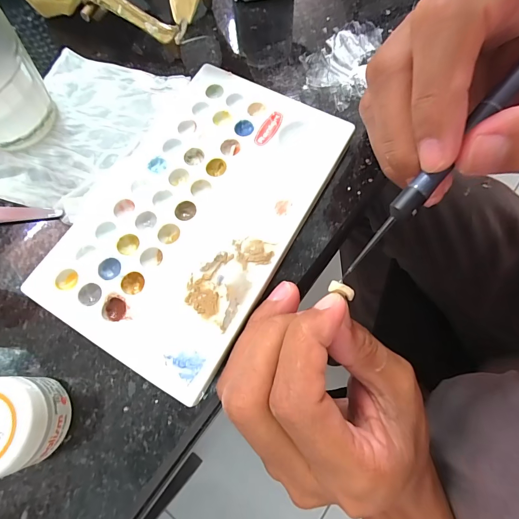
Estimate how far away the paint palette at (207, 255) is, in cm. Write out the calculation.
Opposite edges: (277, 92), (105, 351)
Physical size ≈ 15.4 cm
Apparent size = √((277 - 105)² + (351 - 92)²) = 311 px
Focal length ≈ 330 px
Depth = focal length × physical size / apparent size = 330 × 15.4 / 311 = 16.3 cm
